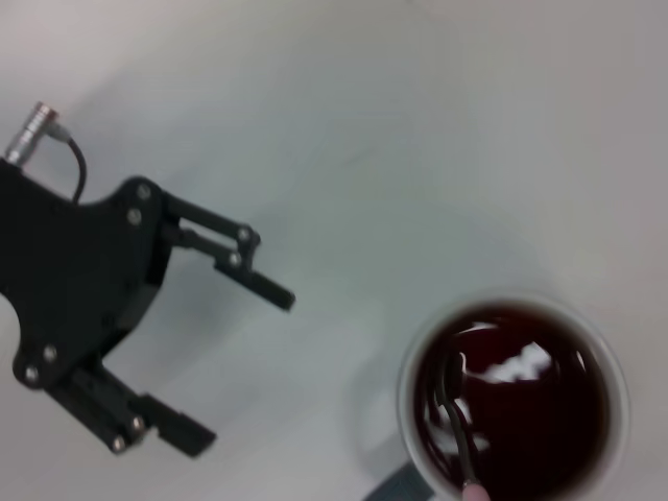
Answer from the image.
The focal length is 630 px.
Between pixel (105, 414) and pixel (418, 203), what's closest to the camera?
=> Pixel (105, 414)
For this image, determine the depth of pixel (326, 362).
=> 0.329 m
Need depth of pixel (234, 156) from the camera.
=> 0.366 m
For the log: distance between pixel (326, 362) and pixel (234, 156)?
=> 0.131 m
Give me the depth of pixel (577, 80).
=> 0.335 m
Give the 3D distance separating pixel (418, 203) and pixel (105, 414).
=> 0.185 m
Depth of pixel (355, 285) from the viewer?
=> 0.335 m
